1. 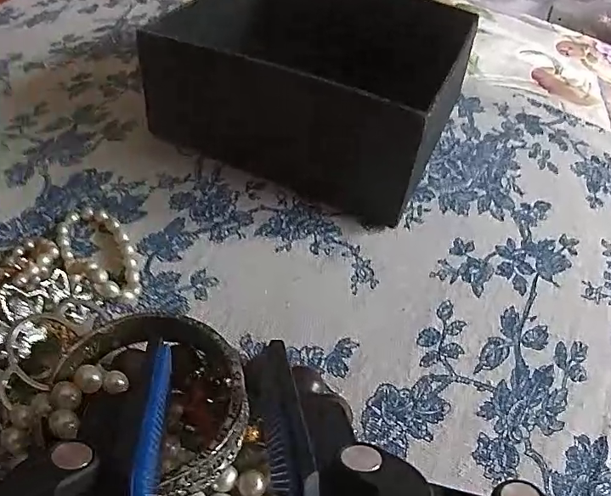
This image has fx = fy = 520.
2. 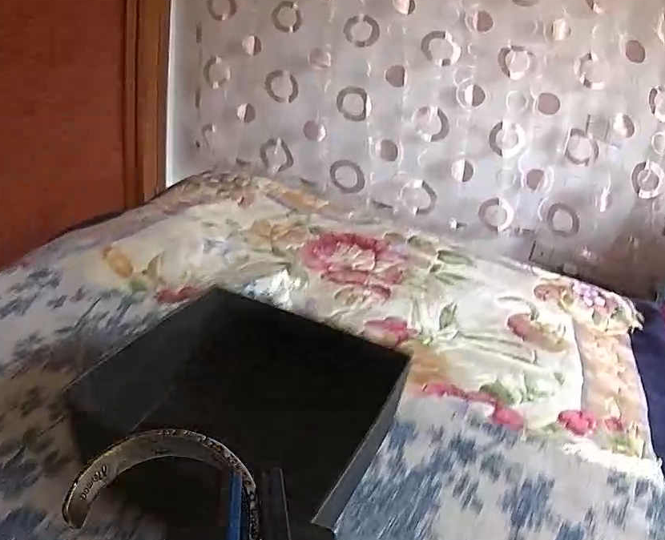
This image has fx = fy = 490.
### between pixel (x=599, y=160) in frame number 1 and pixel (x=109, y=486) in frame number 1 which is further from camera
pixel (x=599, y=160) in frame number 1

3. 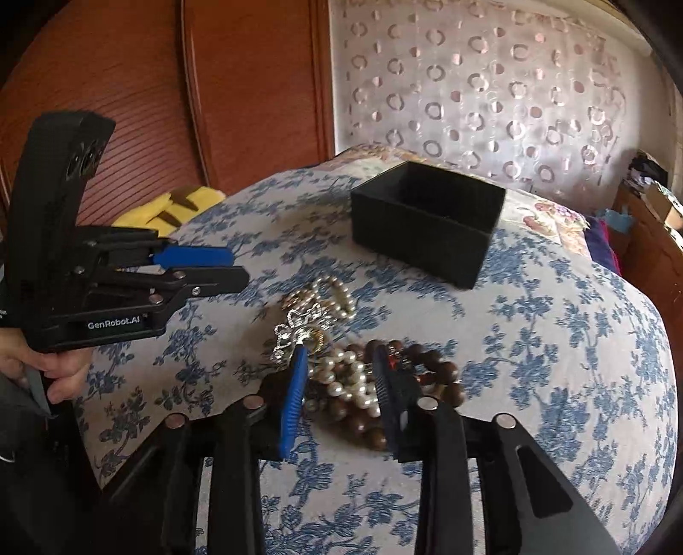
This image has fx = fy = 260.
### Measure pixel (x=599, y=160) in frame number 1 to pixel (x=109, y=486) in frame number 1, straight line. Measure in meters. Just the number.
0.300

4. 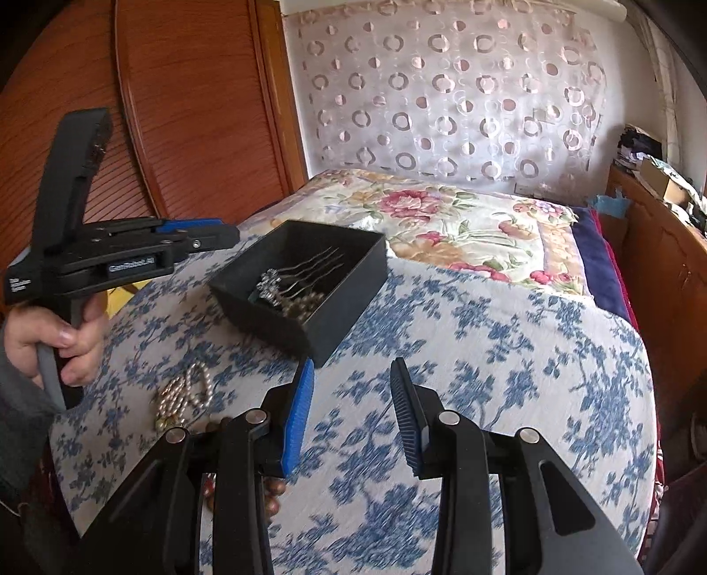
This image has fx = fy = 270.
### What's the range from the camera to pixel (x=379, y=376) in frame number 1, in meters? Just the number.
0.168

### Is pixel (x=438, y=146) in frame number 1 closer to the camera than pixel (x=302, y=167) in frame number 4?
Yes

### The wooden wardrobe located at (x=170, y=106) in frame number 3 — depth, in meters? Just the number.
0.566

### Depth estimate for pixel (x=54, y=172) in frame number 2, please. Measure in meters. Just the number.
1.041

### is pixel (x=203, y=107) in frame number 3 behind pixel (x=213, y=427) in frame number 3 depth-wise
Yes

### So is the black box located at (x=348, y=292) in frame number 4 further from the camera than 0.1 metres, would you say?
Yes

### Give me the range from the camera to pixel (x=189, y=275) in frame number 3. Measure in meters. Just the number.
0.129

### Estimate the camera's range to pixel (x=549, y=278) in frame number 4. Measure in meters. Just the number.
0.648

